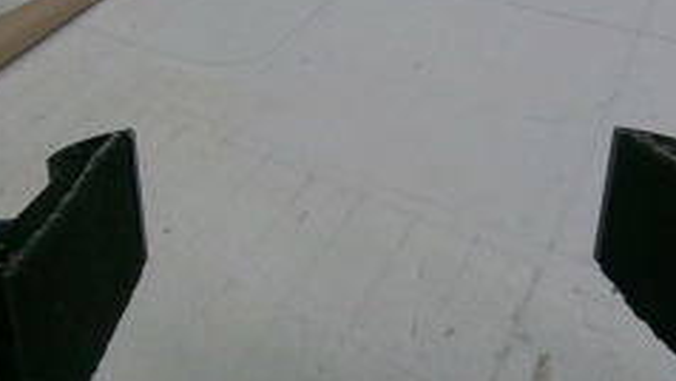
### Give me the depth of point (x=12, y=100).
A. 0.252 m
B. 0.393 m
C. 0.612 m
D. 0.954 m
A

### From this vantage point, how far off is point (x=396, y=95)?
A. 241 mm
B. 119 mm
A

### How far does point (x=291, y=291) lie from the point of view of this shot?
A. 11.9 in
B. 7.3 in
B

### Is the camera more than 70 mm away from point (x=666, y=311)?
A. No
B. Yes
B

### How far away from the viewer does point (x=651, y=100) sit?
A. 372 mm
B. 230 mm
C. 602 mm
B

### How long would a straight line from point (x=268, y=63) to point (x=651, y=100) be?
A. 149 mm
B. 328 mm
A

